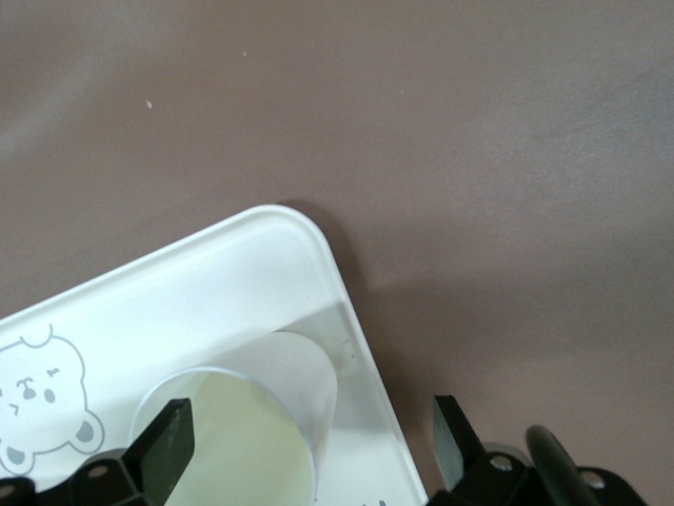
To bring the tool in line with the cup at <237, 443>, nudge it left.
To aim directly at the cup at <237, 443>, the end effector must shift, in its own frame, down.
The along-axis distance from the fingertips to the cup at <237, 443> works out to 0.02 m.
